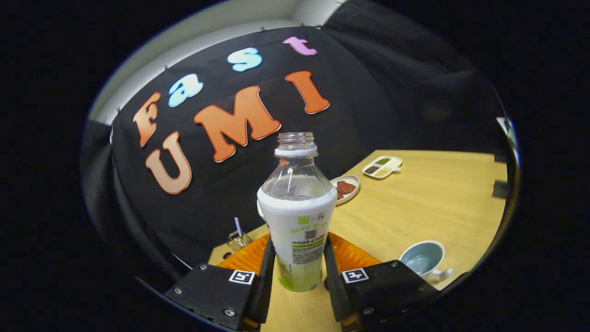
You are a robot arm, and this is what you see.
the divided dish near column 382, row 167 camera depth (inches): 24
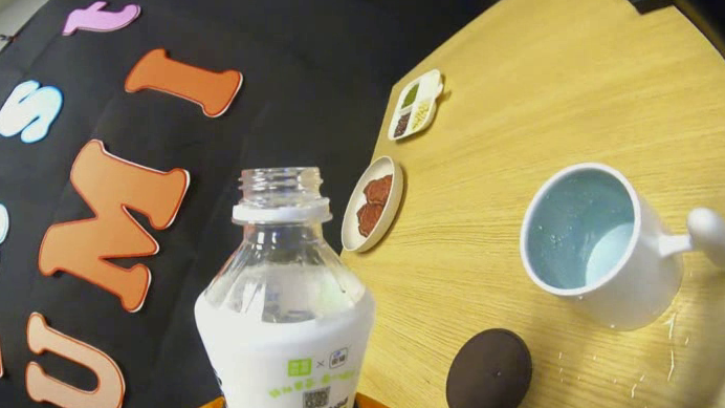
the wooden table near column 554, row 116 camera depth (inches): 14
